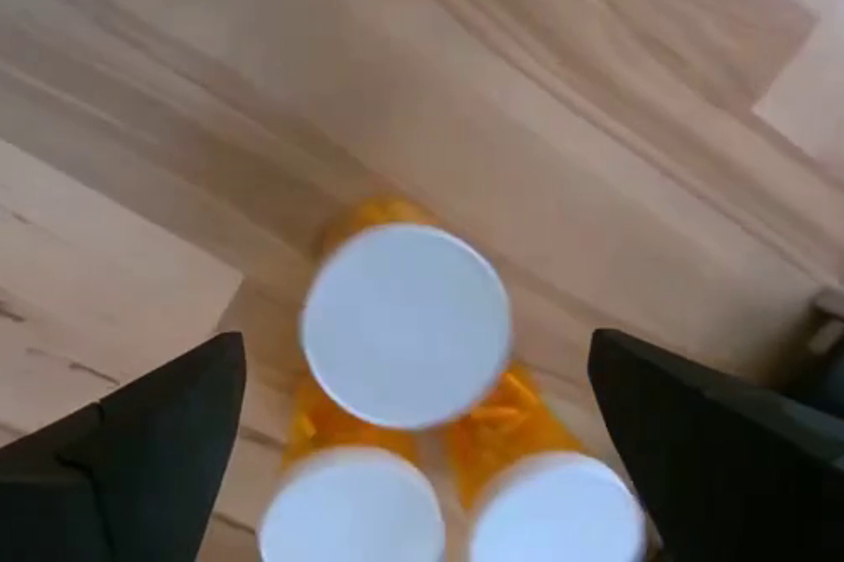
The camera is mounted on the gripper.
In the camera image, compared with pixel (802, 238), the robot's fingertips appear lower.
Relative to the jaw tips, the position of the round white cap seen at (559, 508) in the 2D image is lower.
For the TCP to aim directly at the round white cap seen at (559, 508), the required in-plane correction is 0.035 meters to the right and 0.050 meters down.
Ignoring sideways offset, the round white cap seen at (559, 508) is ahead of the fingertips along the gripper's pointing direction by 0.009 meters.
